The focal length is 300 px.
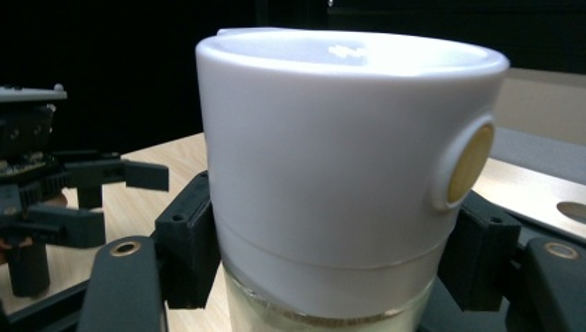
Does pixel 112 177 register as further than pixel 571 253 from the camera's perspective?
Yes

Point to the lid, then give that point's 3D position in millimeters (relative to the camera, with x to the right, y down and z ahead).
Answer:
[332,151], at (7, -3, 49)

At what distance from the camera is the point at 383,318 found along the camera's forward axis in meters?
0.068

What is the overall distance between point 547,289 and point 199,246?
0.073 m

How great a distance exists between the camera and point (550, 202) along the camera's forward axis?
36.8 cm

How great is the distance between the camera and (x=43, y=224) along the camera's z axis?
16.9 centimetres

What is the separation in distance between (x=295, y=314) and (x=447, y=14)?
0.329 m

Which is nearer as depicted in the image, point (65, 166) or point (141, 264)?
point (141, 264)

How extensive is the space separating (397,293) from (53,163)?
10.30 inches

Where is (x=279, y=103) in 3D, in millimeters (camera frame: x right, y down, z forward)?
(-2, -10, 47)

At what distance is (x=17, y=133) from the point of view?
0.197 metres

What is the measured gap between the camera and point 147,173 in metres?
0.261

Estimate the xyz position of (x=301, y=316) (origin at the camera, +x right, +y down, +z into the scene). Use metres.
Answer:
(0.002, 0.033, 0.067)

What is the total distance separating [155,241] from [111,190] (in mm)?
400

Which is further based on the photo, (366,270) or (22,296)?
(22,296)

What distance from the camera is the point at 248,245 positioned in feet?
0.216

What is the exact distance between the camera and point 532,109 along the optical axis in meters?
1.282

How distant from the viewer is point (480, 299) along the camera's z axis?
75 millimetres
